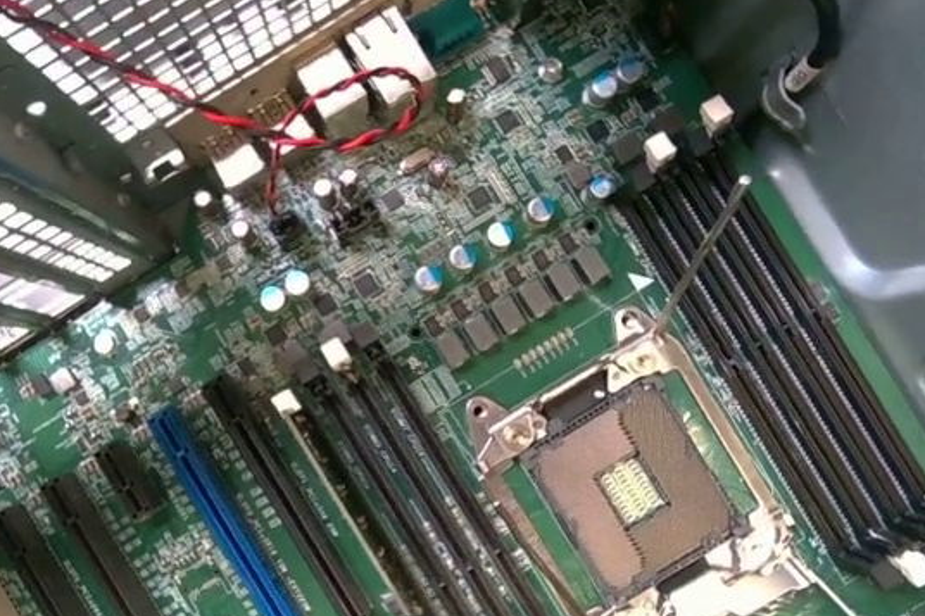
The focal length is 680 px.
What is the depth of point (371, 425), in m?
0.216
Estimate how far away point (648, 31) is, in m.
0.220
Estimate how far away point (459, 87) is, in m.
0.222
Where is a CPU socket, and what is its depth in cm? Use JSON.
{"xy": [630, 490], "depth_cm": 22.0}
